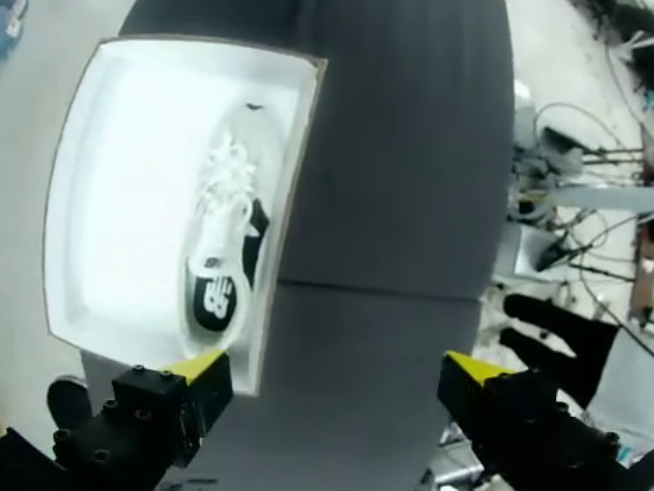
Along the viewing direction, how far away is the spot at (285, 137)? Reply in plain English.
The distance from the camera to the spot at (285, 137) is 36.1 cm.
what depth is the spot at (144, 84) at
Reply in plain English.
Seen from the camera, the spot at (144, 84) lies at a depth of 31.3 cm.
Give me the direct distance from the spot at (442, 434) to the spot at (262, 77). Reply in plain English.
The estimated distance from the spot at (262, 77) to the spot at (442, 434) is 71.5 cm.
